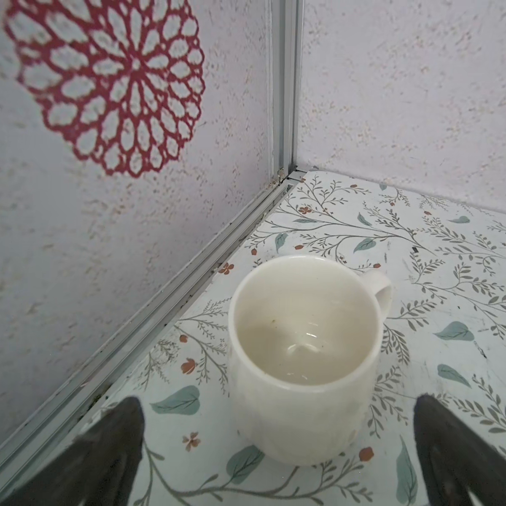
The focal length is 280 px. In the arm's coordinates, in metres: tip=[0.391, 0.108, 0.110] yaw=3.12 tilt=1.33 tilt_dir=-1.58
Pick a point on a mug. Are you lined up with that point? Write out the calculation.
Mug: pixel (305, 350)
Where the gripper would land if lowered vertically: (285, 493)
Offset right in the image ≈ 0.015 m
Offset up in the image ≈ 0.079 m
Image right, in the arm's axes = (cos(yaw), sin(yaw)) = (cos(3.12), sin(3.12)) = (-1.000, 0.022)
Image up, in the arm's axes = (-sin(yaw), cos(yaw)) = (-0.022, -1.000)
Move = offset right × image right + offset up × image up = 0.015 × (-1.000, 0.022) + 0.079 × (-0.022, -1.000) = (-0.017, -0.079) m
Target = tip + move = (0.391, 0.108) + (-0.017, -0.079) = (0.374, 0.029) m
Length of the move = √((-0.017)² + (-0.079)²) = 0.081 m
Lined up (within 0.02 m)? 0.081 ≥ 0.02, so no
